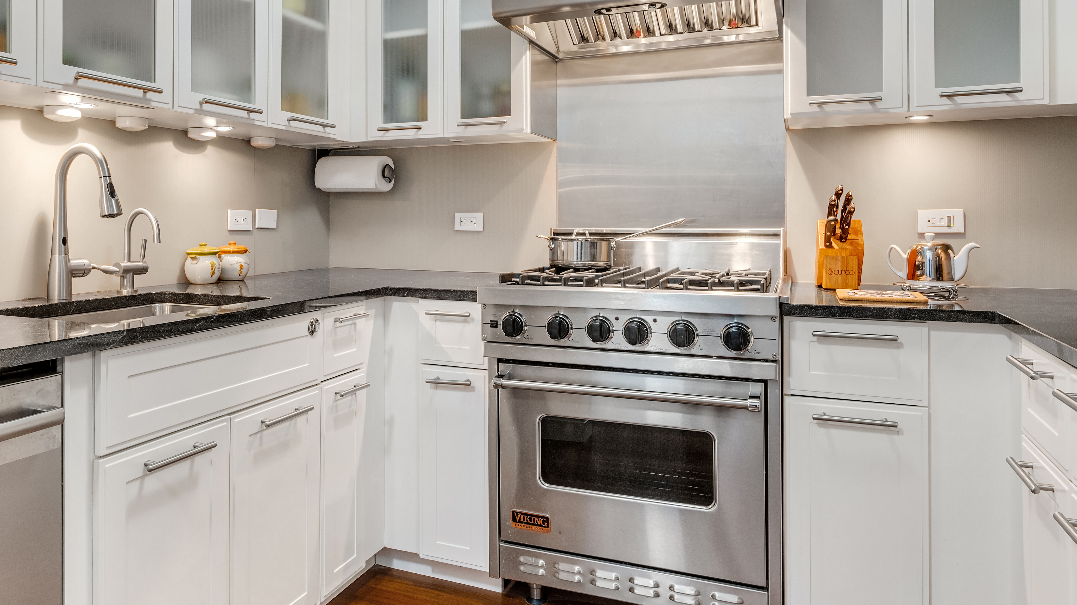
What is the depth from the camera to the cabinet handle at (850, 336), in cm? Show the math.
Edge pixels: (812, 333), (899, 338)
True span parallel to the image plane ≈ 20.5 cm
Span in pixels = √((899 − 812)² + (338 − 333)²) = 87 px
Focal length ≈ 750 px
Distance from the camera = focal length × true span / span in pixels = 750 × 20.5 / 87 = 176.7 cm
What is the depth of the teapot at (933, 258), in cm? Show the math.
Edge pixels: (888, 251), (968, 264)
True span parallel to the image plane ≈ 22.2 cm
Span in pixels = √((968 − 888)² + (264 − 251)²) = 81 px
Distance from the camera = focal length × true span / span in pixels = 750 × 22.2 / 81 = 205.6 cm
